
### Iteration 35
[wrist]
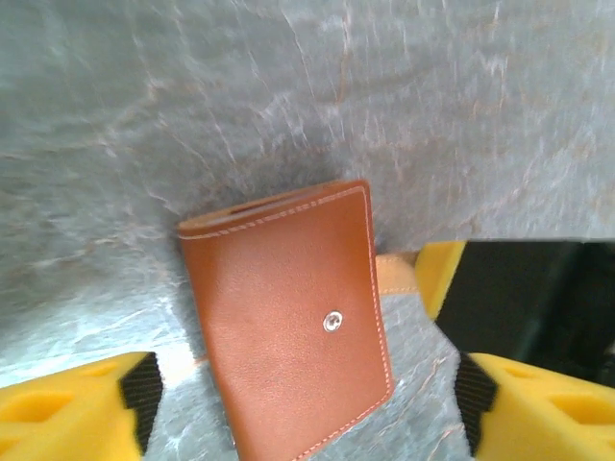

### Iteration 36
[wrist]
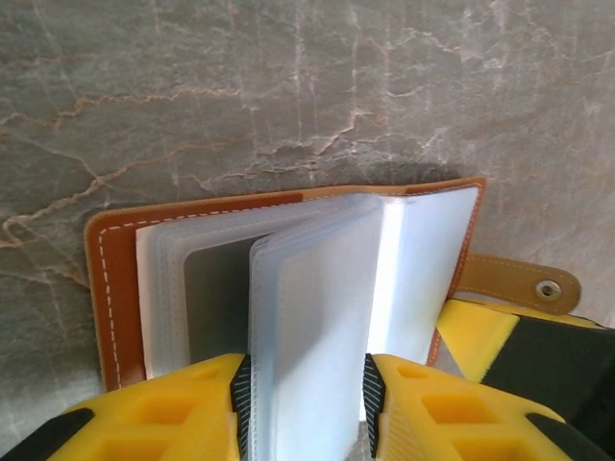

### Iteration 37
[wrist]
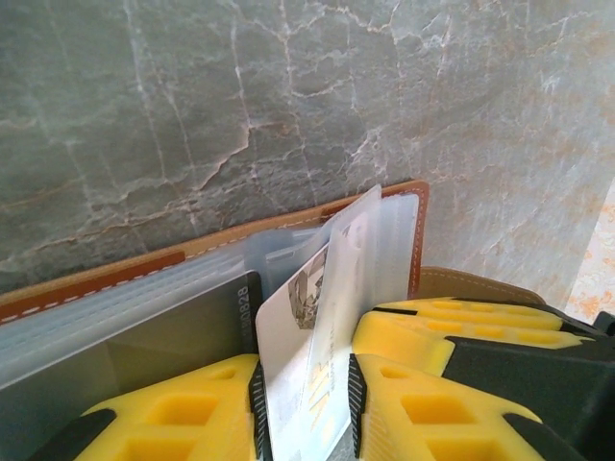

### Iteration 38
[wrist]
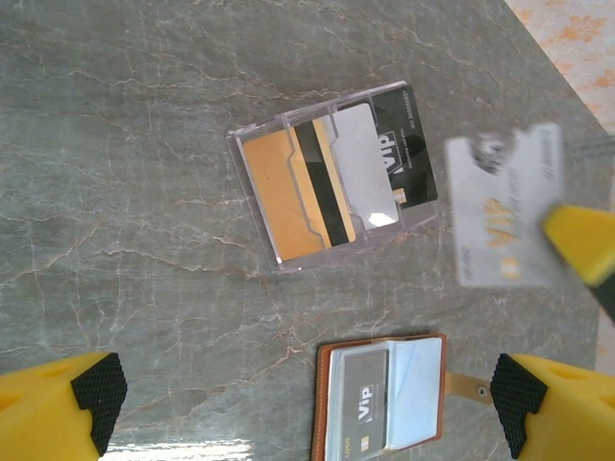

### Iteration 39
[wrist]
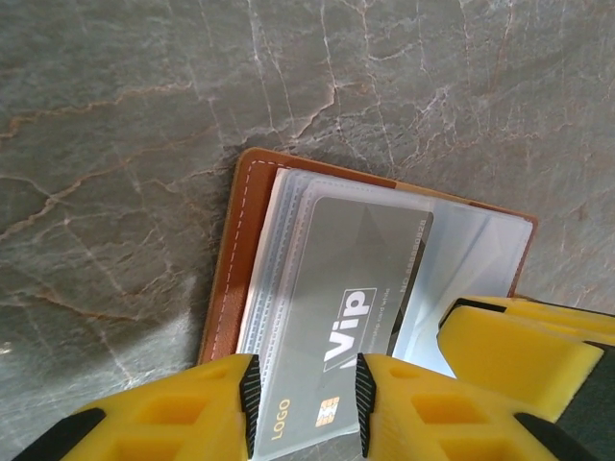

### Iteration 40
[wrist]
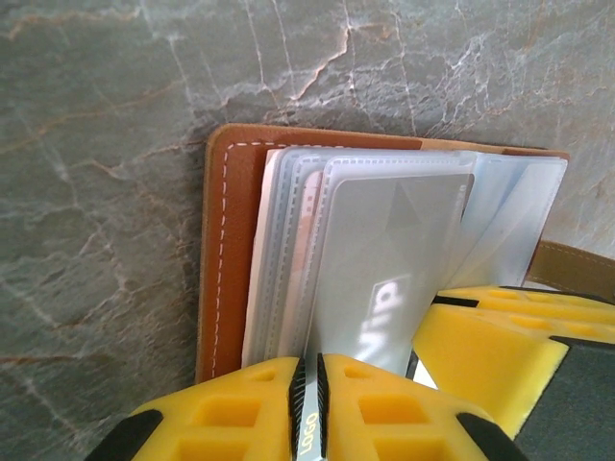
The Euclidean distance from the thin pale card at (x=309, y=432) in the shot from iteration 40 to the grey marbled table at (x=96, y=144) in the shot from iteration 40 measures 3.6 inches.
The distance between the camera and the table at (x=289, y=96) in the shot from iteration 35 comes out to 5.8 inches.
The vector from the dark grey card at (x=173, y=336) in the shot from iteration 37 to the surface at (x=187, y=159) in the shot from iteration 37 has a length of 1.4 inches.
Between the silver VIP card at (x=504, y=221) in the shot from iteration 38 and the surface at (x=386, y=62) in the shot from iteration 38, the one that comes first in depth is the silver VIP card at (x=504, y=221) in the shot from iteration 38.
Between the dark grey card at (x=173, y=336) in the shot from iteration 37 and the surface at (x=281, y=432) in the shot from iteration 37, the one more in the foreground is the dark grey card at (x=173, y=336) in the shot from iteration 37.
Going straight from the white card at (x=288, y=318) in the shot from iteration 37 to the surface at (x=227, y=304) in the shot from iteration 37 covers 0.6 inches.
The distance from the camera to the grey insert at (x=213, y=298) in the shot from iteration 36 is 3.5 inches.
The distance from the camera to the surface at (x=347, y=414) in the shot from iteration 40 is 2.5 inches.
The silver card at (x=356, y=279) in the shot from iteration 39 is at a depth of 4.7 inches.
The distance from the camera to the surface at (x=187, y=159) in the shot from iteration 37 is 3.2 inches.
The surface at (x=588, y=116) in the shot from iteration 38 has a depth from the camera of 25.4 inches.
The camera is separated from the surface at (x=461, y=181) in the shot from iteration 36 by 6.2 inches.
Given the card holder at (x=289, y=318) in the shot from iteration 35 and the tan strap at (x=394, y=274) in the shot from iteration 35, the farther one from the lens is the tan strap.
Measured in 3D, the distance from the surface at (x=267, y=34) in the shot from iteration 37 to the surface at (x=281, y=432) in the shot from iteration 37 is 4.0 inches.
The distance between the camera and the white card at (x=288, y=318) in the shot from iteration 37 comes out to 3.6 inches.
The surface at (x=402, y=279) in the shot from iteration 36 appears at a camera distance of 5.4 inches.
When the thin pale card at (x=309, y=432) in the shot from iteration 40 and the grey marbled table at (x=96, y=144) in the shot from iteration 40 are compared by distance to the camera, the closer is the grey marbled table.
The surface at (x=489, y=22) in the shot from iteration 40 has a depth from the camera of 4.1 inches.
